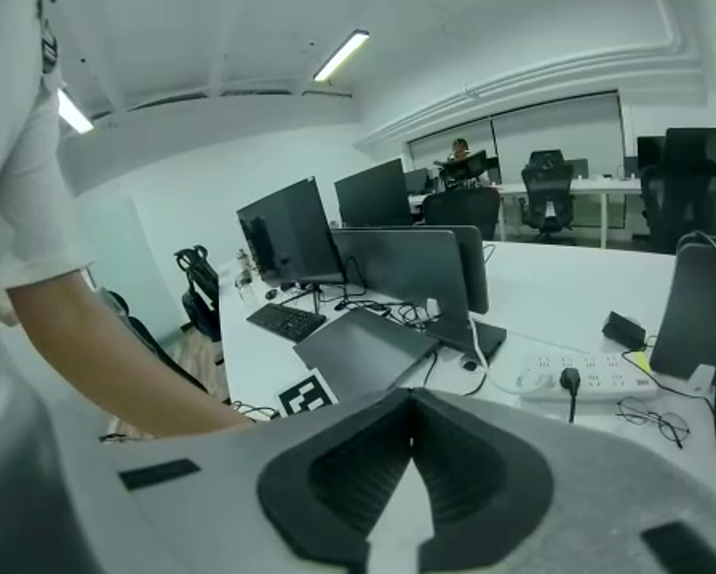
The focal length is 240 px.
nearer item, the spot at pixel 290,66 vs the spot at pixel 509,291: The spot at pixel 509,291
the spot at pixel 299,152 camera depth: 4.15 meters
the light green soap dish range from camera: Not in frame
